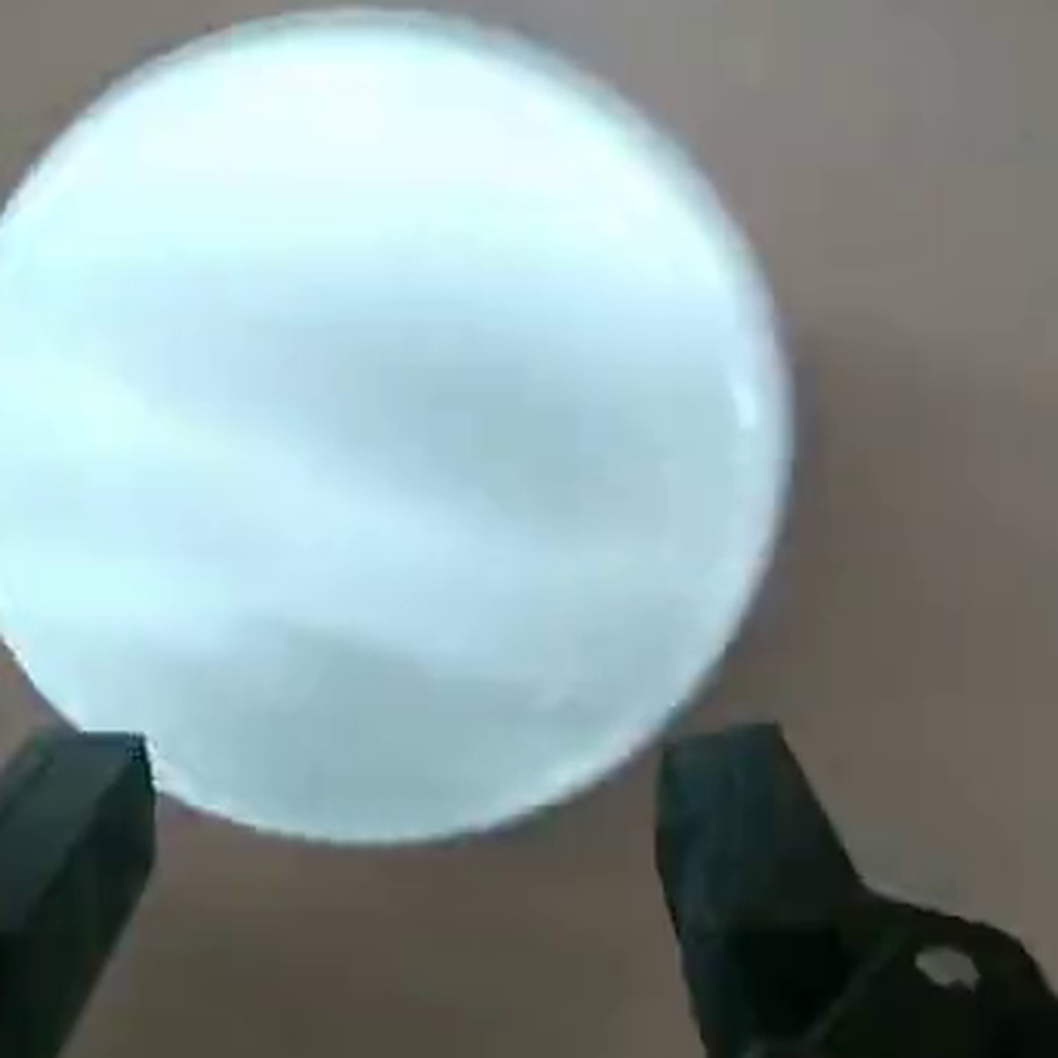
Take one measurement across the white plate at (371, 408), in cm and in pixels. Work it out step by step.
Physical span ≈ 16.7 cm
Opposite edges: (28, 174), (704, 671)
Apparent span = √((704 - 28)² + (671 - 174)²) = 839 px
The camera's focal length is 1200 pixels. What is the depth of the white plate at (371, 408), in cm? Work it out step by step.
Distance from the camera = focal length · physical span / apparent span = 1200 · 16.7 / 839 = 23.9 cm
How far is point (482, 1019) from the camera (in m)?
0.290
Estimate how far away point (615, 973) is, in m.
0.286
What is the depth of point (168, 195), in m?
0.230
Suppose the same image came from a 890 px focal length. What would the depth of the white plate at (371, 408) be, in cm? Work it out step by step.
Distance from the camera = focal length · physical span / apparent span = 890 · 16.7 / 839 = 17.7 cm
